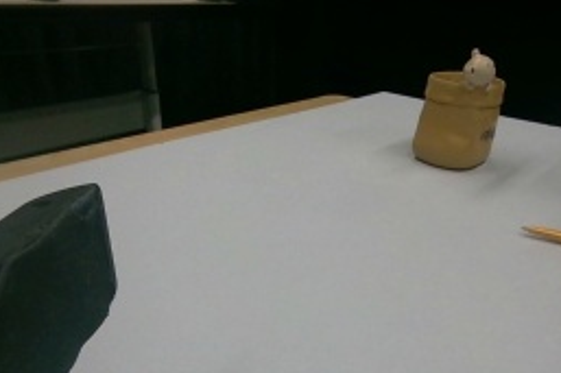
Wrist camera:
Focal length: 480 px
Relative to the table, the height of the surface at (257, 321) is 0.000 m.
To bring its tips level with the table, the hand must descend 0.099 m.
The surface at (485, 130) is 0.042 m above the table.
